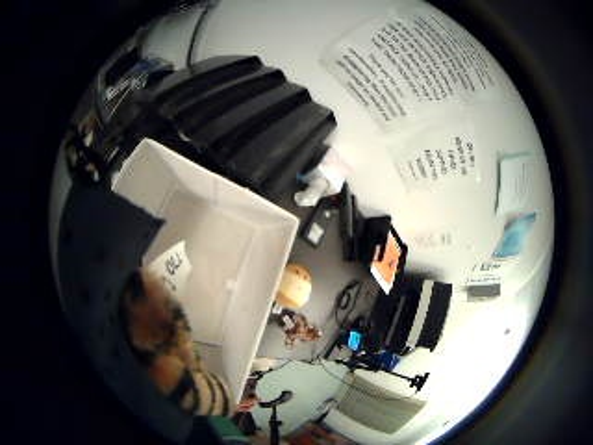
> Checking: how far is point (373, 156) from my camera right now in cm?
Estimated at 32.5 cm.
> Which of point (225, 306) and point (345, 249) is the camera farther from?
Point (345, 249) is deeper.
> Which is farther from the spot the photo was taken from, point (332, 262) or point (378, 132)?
That's point (332, 262).
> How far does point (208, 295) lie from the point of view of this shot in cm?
The camera is 21.2 cm from point (208, 295).
